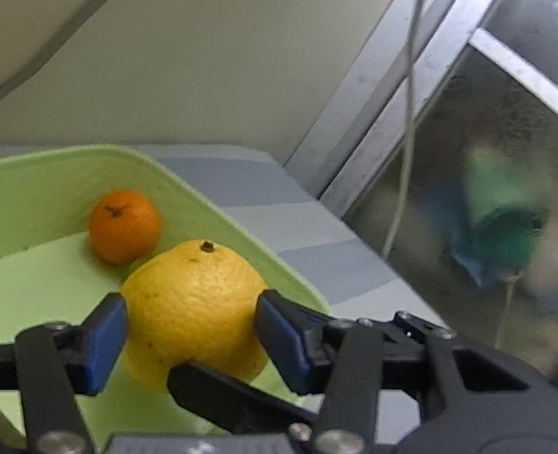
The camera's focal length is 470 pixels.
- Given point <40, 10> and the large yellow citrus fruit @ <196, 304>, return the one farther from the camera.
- point <40, 10>
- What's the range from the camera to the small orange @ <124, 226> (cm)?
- approximately 23.8 centimetres
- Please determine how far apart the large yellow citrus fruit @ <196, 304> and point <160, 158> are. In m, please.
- approximately 0.273 metres
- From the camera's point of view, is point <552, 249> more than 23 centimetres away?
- yes
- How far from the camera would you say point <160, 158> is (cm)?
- approximately 39.5 centimetres
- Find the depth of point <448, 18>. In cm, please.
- approximately 50.8 centimetres
